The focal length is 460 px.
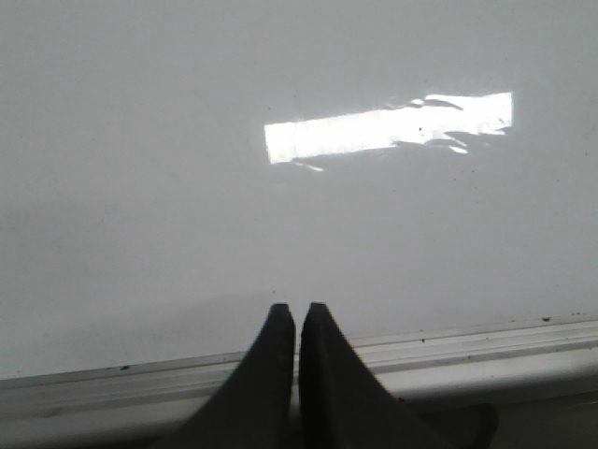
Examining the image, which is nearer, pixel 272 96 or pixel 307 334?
pixel 307 334

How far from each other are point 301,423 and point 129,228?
0.334 ft

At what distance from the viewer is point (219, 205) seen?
17.8 cm

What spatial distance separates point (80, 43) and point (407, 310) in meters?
0.163

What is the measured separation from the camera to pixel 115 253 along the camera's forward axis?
0.563 feet

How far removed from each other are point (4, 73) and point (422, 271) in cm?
17.8

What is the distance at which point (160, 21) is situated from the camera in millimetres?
185

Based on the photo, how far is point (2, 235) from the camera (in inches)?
6.72

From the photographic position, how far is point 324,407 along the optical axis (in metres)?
0.072

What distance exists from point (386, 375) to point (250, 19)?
144 mm

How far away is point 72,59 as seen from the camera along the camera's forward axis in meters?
0.181

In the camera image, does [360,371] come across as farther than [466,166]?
No

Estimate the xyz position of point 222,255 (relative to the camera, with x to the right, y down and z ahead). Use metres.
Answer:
(-0.029, 0.019, 0.174)

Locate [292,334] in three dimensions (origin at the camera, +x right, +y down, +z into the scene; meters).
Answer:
(-0.001, 0.026, 0.095)

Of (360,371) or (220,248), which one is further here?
(220,248)

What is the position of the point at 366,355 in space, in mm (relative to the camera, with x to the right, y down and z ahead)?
(22, 50, 154)

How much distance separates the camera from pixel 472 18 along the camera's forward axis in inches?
7.64

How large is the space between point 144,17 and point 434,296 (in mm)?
157

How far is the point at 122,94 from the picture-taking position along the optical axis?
0.594 ft

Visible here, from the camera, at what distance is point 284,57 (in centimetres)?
18.9

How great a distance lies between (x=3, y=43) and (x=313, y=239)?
142 mm
